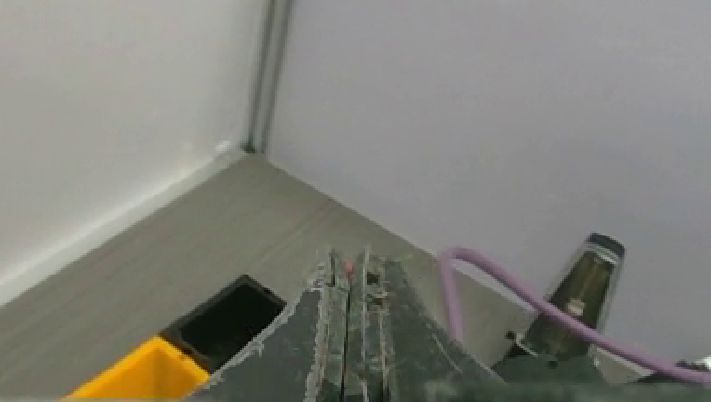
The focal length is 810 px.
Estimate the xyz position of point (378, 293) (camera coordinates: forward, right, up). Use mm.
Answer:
(117, 3, -13)

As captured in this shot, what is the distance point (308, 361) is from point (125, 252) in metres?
0.90

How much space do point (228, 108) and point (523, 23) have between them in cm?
42.7

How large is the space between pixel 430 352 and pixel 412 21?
0.91 m

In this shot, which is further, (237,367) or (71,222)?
(71,222)

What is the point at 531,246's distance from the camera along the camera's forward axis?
1017mm

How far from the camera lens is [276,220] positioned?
1048 mm

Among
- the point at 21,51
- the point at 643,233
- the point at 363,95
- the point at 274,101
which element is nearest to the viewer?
the point at 21,51

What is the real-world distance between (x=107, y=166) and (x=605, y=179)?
57.9cm

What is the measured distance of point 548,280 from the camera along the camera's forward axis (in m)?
1.02

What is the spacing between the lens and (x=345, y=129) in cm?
109.4

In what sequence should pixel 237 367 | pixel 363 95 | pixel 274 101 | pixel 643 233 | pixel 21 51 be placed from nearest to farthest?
1. pixel 237 367
2. pixel 21 51
3. pixel 643 233
4. pixel 363 95
5. pixel 274 101

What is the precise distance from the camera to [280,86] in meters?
1.12

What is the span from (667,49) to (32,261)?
0.72 m

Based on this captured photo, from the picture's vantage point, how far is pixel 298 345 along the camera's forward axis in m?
0.10

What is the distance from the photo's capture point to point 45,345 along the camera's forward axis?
82.1 cm

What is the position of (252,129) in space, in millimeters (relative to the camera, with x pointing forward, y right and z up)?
(1170, -149, 105)

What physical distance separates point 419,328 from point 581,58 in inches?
32.75

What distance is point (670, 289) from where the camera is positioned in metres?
0.94

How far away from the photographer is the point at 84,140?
88.3 centimetres

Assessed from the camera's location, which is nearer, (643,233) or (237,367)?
(237,367)

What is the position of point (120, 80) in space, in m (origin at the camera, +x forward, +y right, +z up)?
(0.882, -0.257, 0.132)

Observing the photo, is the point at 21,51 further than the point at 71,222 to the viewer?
No
